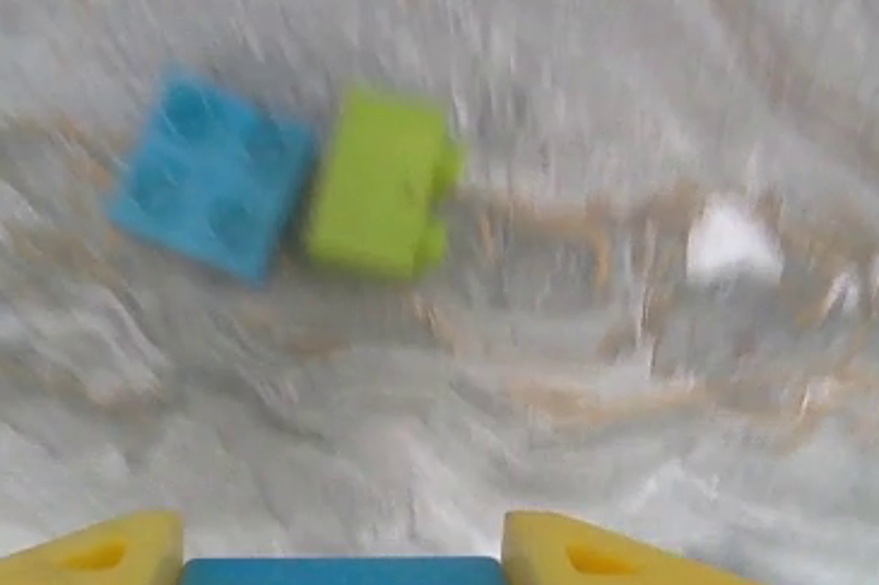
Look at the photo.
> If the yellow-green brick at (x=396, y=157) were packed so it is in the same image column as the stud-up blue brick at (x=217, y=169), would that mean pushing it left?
yes
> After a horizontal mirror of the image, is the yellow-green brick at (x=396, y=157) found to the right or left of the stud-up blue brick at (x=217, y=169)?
left
